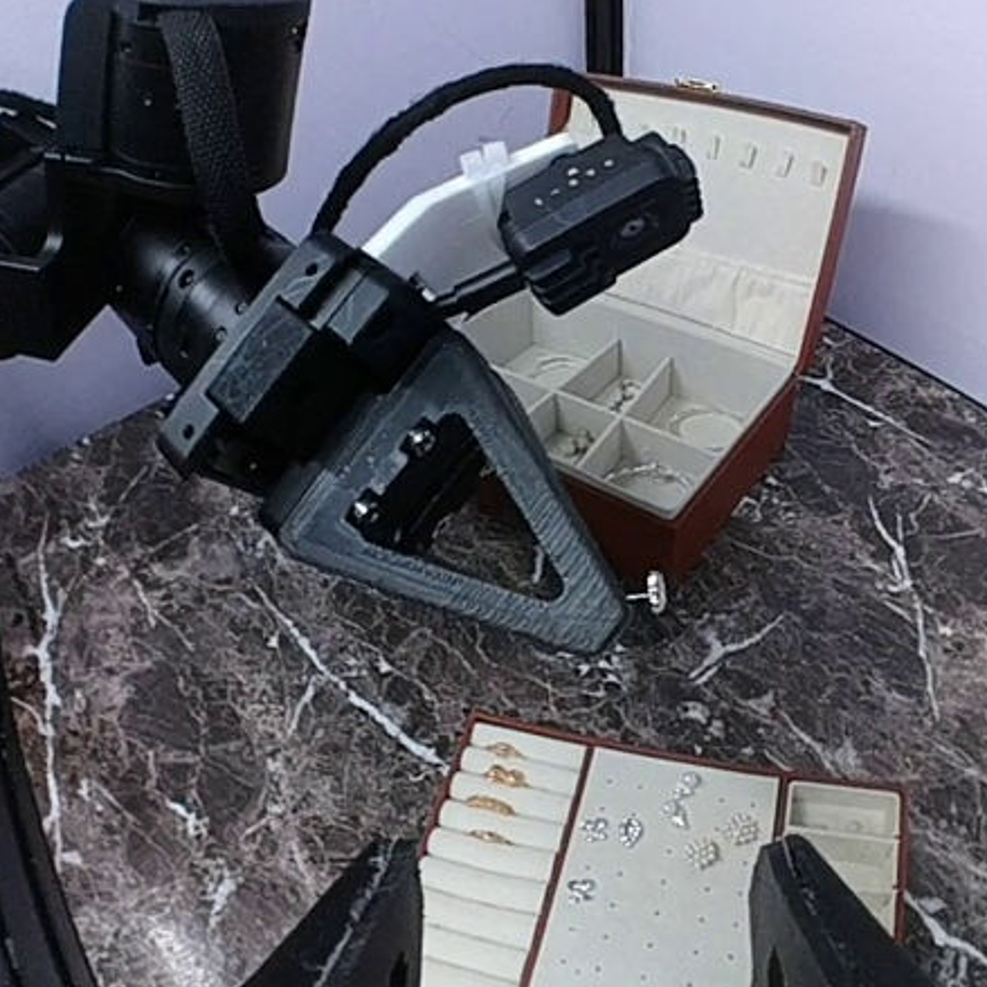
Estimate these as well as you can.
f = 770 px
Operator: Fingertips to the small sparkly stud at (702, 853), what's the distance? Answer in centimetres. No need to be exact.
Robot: 24
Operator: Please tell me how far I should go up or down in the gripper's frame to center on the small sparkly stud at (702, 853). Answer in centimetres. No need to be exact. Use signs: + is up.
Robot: -18
